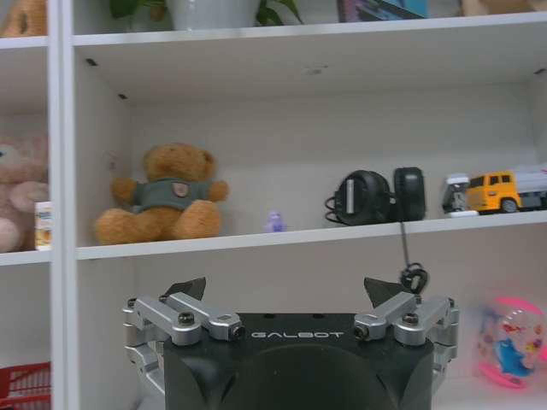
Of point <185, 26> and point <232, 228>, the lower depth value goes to point <185, 26>.
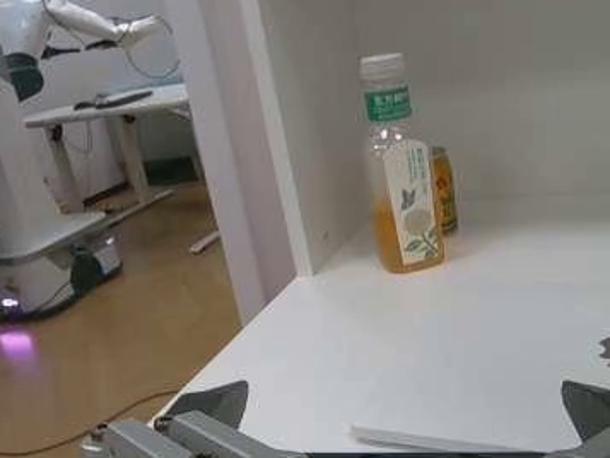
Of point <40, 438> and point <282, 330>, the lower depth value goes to point <282, 330>.
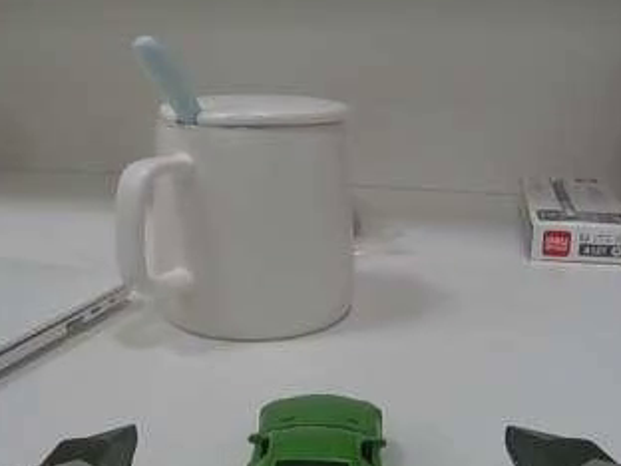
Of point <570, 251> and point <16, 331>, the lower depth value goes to point <16, 331>.
